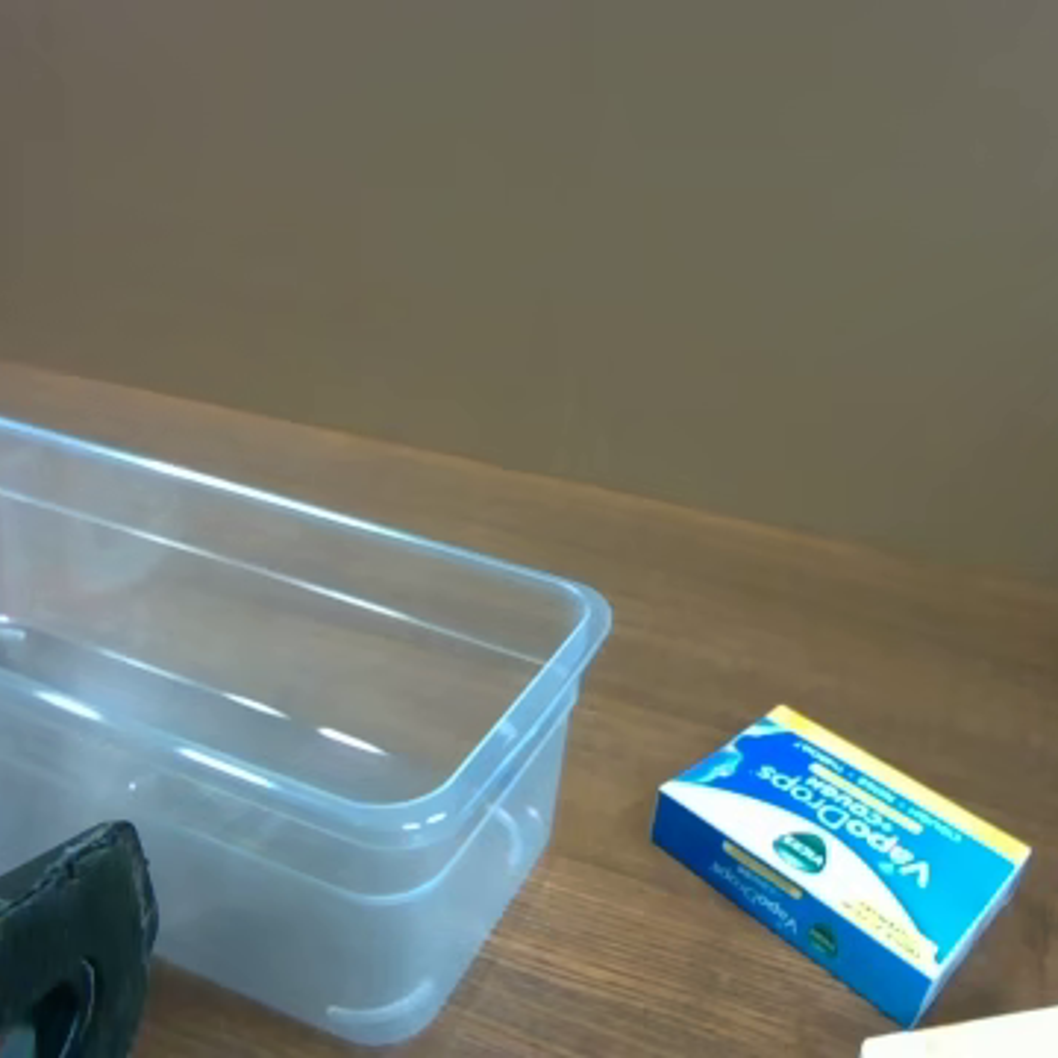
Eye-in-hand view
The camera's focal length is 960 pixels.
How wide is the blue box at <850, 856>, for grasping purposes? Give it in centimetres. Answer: ~10.9 centimetres
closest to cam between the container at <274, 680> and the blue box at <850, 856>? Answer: The blue box
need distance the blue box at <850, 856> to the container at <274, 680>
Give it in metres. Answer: ~0.239 metres
